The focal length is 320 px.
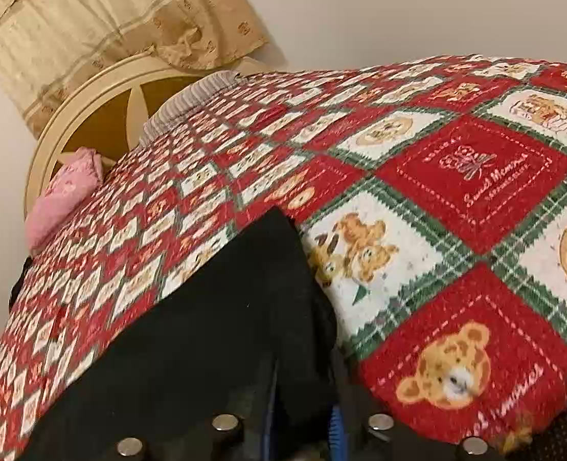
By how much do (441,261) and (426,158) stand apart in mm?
82

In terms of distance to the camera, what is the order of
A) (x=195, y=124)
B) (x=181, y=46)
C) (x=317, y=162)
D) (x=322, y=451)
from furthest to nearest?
(x=181, y=46) > (x=195, y=124) > (x=317, y=162) > (x=322, y=451)

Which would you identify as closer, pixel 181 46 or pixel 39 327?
pixel 39 327

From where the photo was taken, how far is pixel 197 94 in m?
1.437

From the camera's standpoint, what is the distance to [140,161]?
3.866 feet

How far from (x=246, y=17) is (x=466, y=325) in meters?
1.988

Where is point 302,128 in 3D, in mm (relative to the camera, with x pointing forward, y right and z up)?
(457, 28, 155)

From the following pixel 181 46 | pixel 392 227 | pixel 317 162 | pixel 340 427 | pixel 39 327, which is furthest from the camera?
pixel 181 46

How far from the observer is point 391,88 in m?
0.376

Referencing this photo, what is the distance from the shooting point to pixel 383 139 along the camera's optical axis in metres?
0.224

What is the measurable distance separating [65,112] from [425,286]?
205.5cm

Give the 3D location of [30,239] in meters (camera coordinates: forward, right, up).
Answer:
(1.313, -1.390, 0.018)

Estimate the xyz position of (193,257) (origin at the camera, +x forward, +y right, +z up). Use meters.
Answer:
(0.259, -0.077, -0.021)

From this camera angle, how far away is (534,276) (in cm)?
9.3

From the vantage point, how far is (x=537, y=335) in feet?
0.257

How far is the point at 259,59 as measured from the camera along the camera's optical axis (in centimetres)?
174.1

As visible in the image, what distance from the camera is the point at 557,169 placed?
0.383 ft

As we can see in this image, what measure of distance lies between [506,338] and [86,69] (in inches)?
83.28

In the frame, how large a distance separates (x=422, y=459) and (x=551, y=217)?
12.0 cm

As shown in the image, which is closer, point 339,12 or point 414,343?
point 414,343

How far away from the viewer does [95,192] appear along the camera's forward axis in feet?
4.420

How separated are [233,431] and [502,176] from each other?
0.166 metres

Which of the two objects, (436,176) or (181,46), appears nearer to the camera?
(436,176)
